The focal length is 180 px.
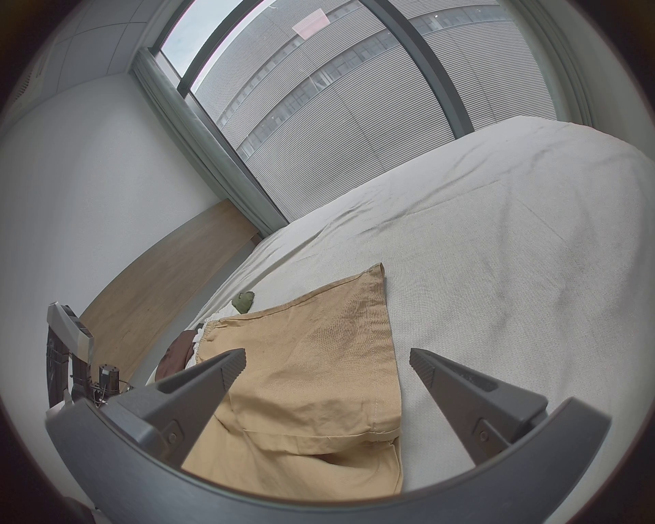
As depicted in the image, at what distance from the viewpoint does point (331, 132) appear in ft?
3.134

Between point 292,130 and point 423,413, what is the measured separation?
4.516 ft

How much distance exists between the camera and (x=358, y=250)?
1.214ft

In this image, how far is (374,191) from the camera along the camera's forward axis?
664 mm

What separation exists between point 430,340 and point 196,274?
119.5 centimetres

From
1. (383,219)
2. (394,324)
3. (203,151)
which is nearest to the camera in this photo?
(394,324)

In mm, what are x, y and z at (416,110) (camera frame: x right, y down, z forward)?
(509, -867, 745)

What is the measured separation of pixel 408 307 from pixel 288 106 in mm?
1328

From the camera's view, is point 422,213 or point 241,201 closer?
point 422,213

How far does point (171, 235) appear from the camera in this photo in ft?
2.844

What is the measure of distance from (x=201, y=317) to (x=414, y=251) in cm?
92.6

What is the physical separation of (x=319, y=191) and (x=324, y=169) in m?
0.161

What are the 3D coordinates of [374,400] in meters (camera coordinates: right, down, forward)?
(0.037, 0.108, 0.115)

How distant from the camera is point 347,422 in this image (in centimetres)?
10.3

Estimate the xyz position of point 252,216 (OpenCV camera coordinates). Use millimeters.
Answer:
(-592, -367, 1313)

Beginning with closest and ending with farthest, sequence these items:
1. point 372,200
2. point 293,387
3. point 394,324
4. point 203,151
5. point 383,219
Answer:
1. point 293,387
2. point 394,324
3. point 383,219
4. point 372,200
5. point 203,151

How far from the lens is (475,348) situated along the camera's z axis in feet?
0.374

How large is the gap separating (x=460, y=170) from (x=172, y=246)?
1.394 metres

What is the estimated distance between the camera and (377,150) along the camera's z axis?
0.948 meters

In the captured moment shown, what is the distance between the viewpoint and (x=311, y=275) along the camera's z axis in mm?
413

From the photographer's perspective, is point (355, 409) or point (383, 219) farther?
point (383, 219)

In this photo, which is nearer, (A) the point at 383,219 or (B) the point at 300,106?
(A) the point at 383,219

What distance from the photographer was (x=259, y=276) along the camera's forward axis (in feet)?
2.084
